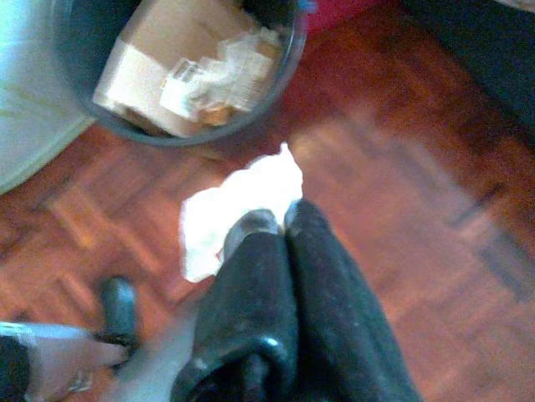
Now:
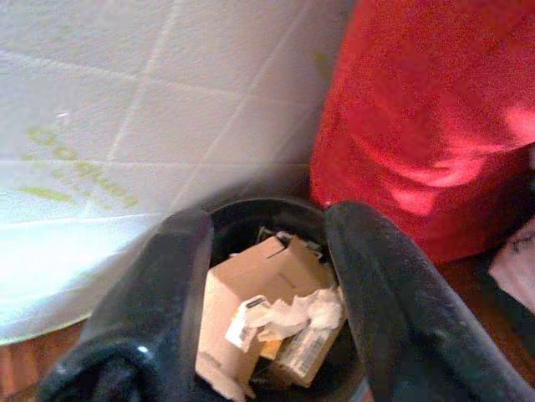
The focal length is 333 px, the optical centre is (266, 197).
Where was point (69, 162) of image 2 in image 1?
out of view
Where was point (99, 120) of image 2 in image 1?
out of view
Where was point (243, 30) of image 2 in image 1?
out of view
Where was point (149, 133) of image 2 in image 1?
out of view
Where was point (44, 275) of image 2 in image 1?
out of view
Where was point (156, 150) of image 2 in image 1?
out of view
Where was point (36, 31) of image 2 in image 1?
out of view
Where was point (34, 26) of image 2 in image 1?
out of view
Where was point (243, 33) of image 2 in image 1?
out of view
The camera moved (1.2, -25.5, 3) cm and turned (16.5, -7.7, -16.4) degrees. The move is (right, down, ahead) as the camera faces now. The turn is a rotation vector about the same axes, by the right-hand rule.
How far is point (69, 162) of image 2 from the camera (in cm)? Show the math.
Same point in image 1: out of view, so can't triangulate
Depth by eye ≈ 30.2 cm
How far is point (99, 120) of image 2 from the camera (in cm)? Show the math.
Same point in image 1: out of view, so can't triangulate
Depth by eye ≈ 27.3 cm
